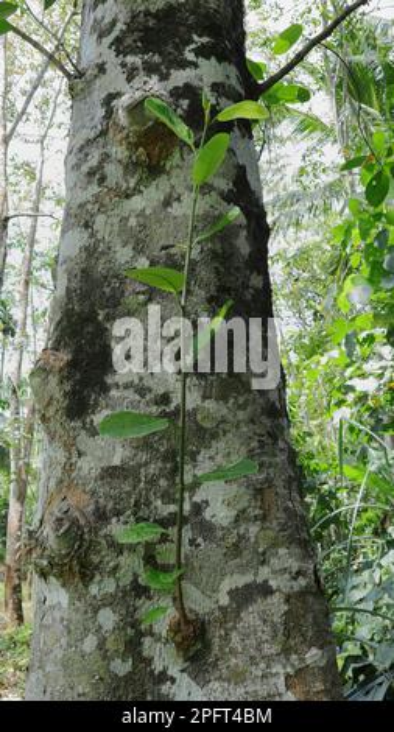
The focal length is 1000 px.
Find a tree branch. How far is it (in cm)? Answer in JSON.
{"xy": [41, 50], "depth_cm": 124.8}
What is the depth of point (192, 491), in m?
1.009
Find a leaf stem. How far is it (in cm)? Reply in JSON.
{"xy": [181, 418], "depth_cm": 91.7}
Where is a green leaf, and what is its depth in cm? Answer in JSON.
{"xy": [131, 425], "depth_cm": 91.0}
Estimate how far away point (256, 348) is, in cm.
109.4
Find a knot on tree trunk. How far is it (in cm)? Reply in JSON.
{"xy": [140, 133], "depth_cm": 111.6}
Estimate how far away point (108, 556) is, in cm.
98.7
